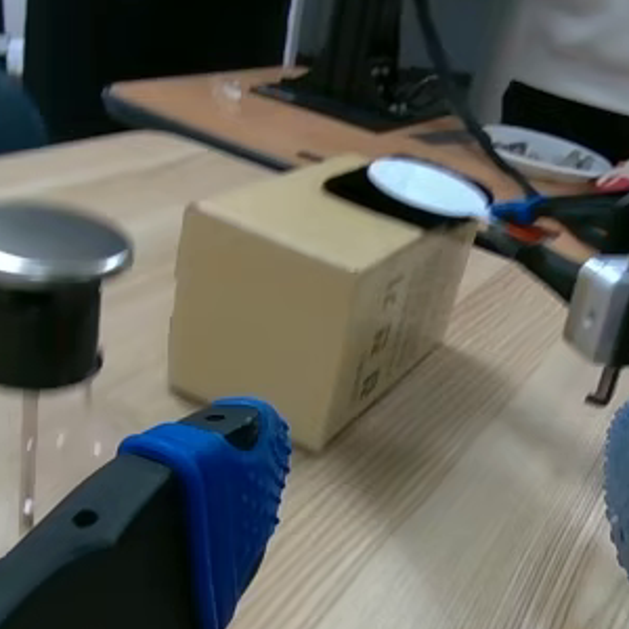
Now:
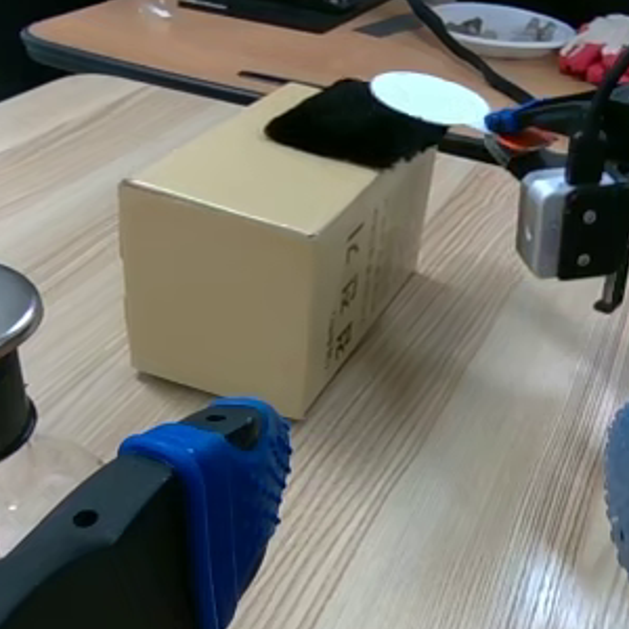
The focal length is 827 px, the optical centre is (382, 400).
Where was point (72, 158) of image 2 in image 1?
[135, 199]
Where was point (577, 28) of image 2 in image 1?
[614, 164]
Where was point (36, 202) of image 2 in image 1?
hidden
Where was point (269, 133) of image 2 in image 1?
[328, 186]
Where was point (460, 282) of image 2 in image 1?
[482, 358]
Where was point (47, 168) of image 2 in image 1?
[110, 204]
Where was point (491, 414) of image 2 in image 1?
[500, 475]
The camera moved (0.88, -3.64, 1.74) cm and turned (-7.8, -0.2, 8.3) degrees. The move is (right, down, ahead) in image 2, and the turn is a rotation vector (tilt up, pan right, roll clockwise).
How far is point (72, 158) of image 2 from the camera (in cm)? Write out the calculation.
Same point in image 1: (135, 199)
Lens distortion: small
Without the rotation = (135, 199) rotated by (7.8, 0.2, -8.3) degrees = (92, 116)
Shift in y = 116 − 158 = -42 px
Pixels from centre = 116 − 400 = -284 px
Depth = (focal length × move down − pixels from centre × move ahead) ÷ shift = (827 × (-3.64) − (-284) × 1.74) ÷ (-42) = (-3010.28 − (-494.16)) ÷ (-42) = -2516.12 ÷ (-42) = 59.9 cm
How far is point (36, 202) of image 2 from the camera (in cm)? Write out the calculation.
Same point in image 1: hidden, so can't triangulate
Depth ≈ 55.3 cm
